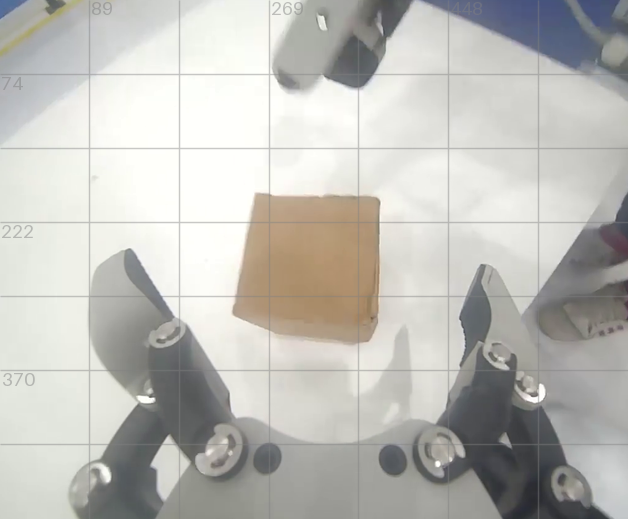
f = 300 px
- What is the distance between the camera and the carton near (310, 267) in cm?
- 17.3 cm
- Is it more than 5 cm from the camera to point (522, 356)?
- yep
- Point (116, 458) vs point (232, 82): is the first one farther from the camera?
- nope
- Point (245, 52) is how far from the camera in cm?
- 38.6 cm
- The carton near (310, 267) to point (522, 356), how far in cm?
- 11.3 cm
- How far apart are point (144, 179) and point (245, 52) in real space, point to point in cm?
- 21.8 cm
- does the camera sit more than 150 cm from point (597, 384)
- nope
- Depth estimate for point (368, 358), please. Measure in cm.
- 22.6 cm
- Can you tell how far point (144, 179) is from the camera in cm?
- 32.7 cm
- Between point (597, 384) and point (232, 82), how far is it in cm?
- 107.4 cm
